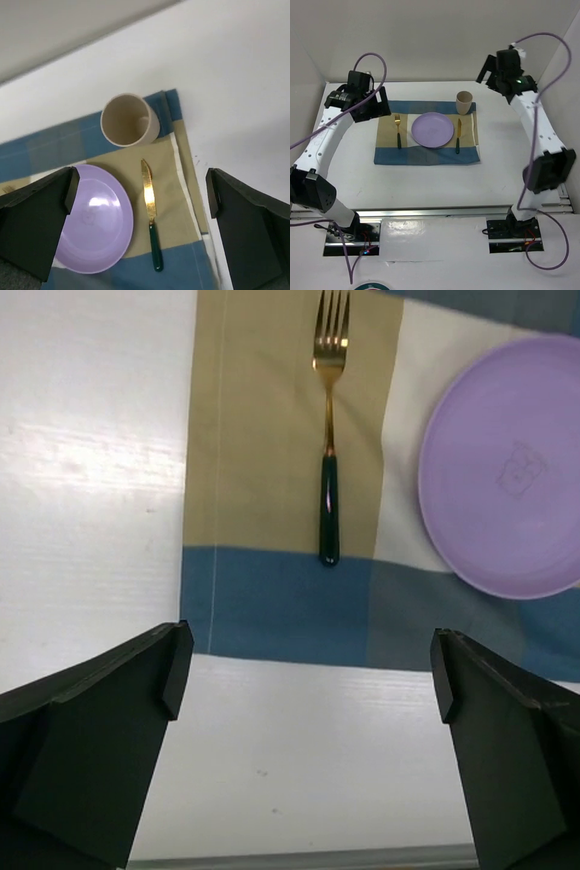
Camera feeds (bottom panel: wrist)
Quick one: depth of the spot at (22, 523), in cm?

about 34.0 centimetres

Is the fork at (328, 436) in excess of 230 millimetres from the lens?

yes

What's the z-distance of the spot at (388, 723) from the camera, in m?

about 0.411 metres

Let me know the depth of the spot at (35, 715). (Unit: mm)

about 82 millimetres

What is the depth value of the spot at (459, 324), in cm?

about 34.1 centimetres

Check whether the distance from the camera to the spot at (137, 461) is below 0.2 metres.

no

